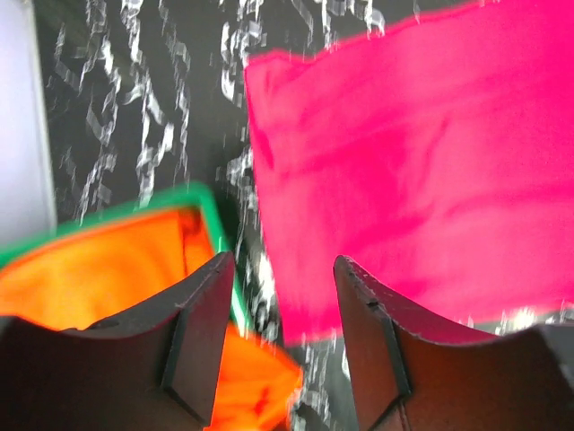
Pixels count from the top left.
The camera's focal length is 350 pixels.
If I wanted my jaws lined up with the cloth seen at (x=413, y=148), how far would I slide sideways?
It's 13.8 centimeters right.
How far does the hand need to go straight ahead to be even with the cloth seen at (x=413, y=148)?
22.4 centimeters forward.
